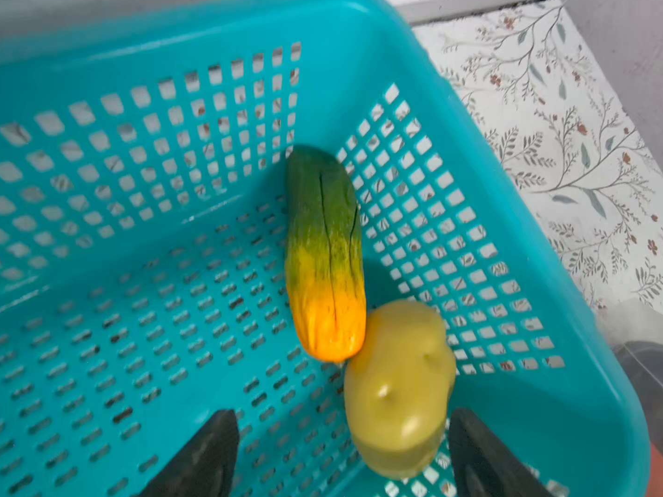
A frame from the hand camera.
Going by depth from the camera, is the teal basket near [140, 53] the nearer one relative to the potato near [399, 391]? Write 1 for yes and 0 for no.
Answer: 1
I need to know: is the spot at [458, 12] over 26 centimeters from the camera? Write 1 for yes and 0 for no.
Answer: 1
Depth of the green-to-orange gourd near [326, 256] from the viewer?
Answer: 17.8 centimeters
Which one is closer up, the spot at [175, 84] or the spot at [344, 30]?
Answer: The spot at [175, 84]
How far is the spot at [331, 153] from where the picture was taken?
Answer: 21.5 centimeters
